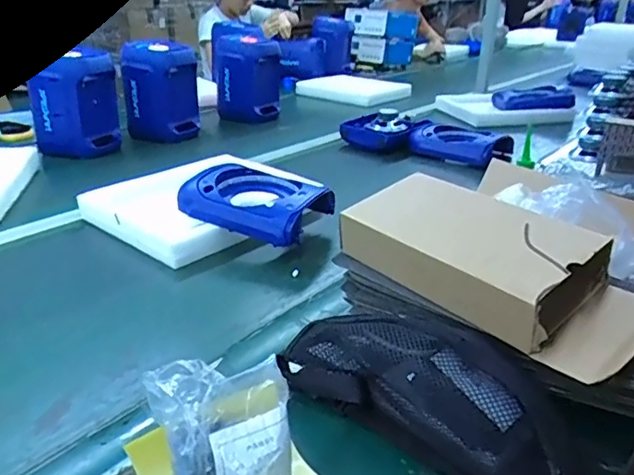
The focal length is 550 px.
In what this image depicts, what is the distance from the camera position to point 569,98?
1461 mm

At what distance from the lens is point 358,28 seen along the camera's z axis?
6.767ft

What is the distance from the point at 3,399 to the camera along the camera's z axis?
562 mm

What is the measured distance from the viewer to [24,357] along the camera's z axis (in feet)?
2.043

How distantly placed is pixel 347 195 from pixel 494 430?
1019 mm

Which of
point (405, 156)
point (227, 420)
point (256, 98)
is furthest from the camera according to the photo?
point (256, 98)

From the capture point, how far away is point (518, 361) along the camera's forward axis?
50.5 cm

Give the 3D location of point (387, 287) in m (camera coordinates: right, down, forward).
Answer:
(0.073, 0.052, 0.566)

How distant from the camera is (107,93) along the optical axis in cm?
120.7

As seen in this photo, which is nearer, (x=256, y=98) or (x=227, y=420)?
(x=227, y=420)

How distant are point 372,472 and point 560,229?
28.0 centimetres

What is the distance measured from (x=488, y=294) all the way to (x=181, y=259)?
0.485 m

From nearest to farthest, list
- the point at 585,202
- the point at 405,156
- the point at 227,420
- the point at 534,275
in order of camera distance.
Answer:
the point at 227,420 → the point at 534,275 → the point at 585,202 → the point at 405,156

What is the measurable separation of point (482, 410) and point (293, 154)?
104.4cm

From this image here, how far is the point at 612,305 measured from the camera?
49.4cm

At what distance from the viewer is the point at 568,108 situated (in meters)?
1.479

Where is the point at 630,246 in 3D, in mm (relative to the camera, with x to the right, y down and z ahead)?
(308, 9, 539)

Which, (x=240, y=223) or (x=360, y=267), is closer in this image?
(x=360, y=267)

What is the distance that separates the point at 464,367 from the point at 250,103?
3.939ft

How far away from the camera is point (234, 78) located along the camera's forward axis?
1481mm

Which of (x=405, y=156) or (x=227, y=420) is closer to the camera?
(x=227, y=420)

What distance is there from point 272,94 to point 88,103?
49.8 cm

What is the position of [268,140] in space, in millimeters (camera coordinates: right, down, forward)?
(-139, -279, 1573)
